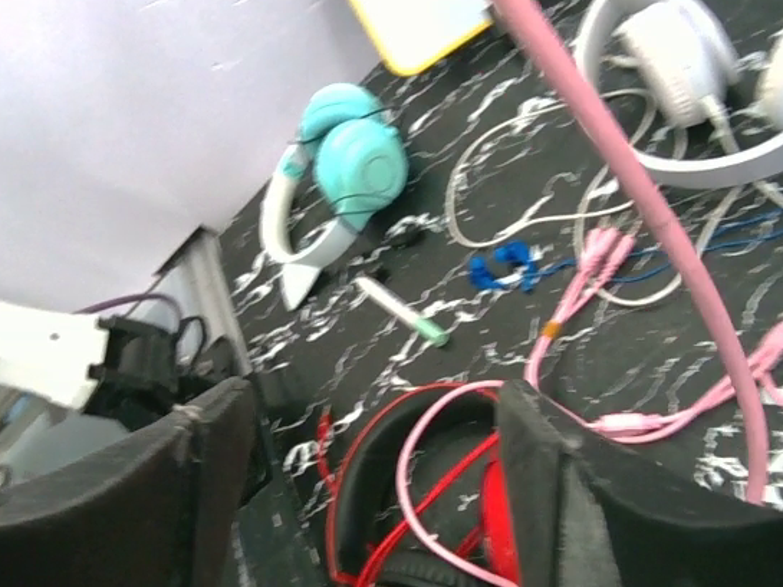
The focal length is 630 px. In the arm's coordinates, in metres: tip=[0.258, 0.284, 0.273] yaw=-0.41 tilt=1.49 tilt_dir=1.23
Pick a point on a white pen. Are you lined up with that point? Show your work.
White pen: pixel (384, 297)
Spot straight below the gripper: (681, 572)
Error right in the image ≈ -0.185 m
Error up in the image ≈ 0.248 m
Image right, in the arm's axes = (cos(yaw), sin(yaw)) = (cos(-0.41), sin(-0.41)) = (0.917, -0.399)
Image up, in the arm's axes = (-sin(yaw), cos(yaw)) = (0.399, 0.917)
Move = error right · image right + error up · image up = -0.185 · (0.917, -0.399) + 0.248 · (0.399, 0.917) = (-0.071, 0.301) m
Target = tip + move = (0.258, 0.284) + (-0.071, 0.301) = (0.187, 0.585) m
Length of the move = √((-0.071)² + 0.301²) = 0.309 m
Lined up (within 0.02 m)? 0.309 ≥ 0.02, so no
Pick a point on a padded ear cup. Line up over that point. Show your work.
Padded ear cup: pixel (660, 38)
Spot straight below the gripper: (681, 572)
Error right in the image ≈ 0.085 m (measured parallel to the ground, though from here the point appears left of the landing spot)
Error up in the image ≈ 0.295 m
Image right, in the arm's axes = (cos(yaw), sin(yaw)) = (cos(-0.41), sin(-0.41)) = (0.917, -0.399)
Image up, in the arm's axes = (-sin(yaw), cos(yaw)) = (0.399, 0.917)
Move = error right · image right + error up · image up = 0.085 · (0.917, -0.399) + 0.295 · (0.399, 0.917) = (0.196, 0.237) m
Target = tip + move = (0.258, 0.284) + (0.196, 0.237) = (0.454, 0.521) m
Length of the move = √(0.196² + 0.237²) = 0.308 m
Lined up to begin with (within 0.02 m)? 0.308 ≥ 0.02, so no
